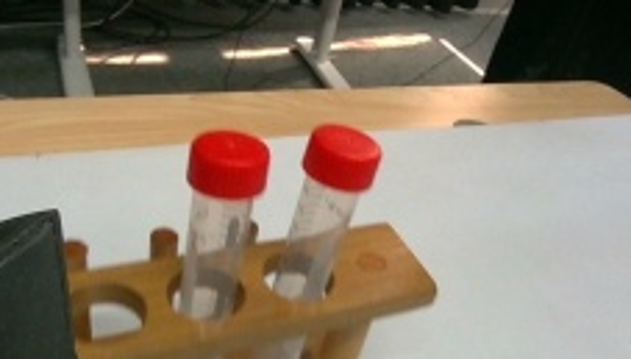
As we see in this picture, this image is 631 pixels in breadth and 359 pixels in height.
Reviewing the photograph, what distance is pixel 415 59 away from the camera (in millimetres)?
2157

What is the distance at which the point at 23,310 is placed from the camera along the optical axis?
0.238 ft

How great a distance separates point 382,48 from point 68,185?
193.3cm

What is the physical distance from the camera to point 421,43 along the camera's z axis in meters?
2.280

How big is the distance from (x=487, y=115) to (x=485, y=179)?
0.146 metres

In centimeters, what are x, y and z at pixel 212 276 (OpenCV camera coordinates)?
(-2.8, 2.7, 16.5)

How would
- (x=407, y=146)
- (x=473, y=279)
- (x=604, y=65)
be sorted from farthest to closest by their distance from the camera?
(x=604, y=65), (x=407, y=146), (x=473, y=279)

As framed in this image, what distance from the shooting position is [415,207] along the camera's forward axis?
0.382 meters

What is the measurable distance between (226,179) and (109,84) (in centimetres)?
155.9

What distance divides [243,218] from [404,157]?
0.282 metres

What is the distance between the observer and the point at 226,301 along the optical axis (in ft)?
0.560

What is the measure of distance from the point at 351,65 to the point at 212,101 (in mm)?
1573

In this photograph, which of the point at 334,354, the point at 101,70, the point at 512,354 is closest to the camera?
the point at 334,354

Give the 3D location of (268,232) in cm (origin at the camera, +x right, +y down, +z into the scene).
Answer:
(-2.6, 2.9, 33.3)

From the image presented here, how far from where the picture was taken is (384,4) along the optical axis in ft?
8.125

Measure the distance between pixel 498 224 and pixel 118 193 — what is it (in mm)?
233

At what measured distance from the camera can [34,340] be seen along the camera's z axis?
0.246 feet

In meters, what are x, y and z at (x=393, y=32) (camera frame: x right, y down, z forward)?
(0.293, -0.555, 2.320)

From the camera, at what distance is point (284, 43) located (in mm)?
2028

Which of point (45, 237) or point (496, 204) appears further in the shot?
point (496, 204)

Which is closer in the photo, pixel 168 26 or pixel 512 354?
pixel 512 354

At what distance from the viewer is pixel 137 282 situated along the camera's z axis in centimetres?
17.3

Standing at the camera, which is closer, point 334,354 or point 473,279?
point 334,354
